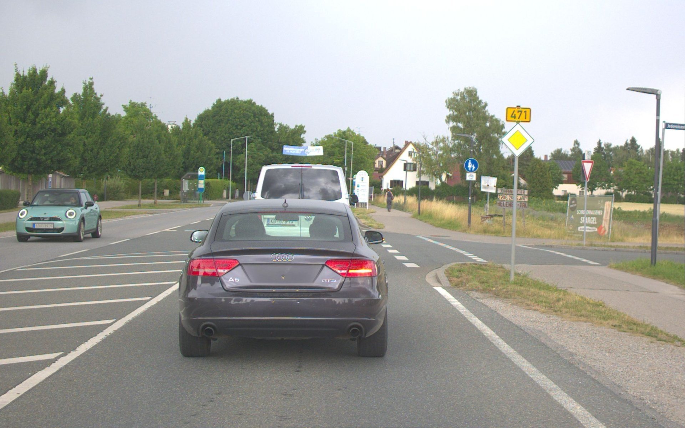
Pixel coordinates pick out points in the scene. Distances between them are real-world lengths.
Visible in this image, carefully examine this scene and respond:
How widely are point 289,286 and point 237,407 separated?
4.60 feet

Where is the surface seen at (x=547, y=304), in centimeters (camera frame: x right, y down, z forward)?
(282, 128, 1664)

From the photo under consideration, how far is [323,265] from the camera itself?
9737 mm

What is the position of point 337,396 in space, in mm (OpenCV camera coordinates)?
(-21, 1358, 8970)

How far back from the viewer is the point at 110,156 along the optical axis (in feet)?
220

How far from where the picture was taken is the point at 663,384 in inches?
403

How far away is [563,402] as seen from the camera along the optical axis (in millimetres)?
8763

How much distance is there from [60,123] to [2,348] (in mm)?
44878

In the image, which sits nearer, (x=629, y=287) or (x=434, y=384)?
(x=434, y=384)

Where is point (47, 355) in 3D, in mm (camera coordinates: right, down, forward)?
(-2606, 1290, 10896)

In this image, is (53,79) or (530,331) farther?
(53,79)

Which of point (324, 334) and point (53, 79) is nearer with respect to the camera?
point (324, 334)

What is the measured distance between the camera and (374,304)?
9789 mm

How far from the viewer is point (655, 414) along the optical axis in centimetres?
862

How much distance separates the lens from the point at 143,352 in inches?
439

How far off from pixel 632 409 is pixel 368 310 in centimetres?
224

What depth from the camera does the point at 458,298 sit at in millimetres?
17019

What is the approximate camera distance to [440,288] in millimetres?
19014

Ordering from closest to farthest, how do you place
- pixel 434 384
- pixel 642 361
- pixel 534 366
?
pixel 434 384, pixel 534 366, pixel 642 361

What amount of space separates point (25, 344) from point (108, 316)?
2.50 meters

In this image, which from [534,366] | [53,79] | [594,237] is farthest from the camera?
[53,79]

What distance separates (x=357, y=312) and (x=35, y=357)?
3127 mm

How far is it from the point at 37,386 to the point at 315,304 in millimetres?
2225
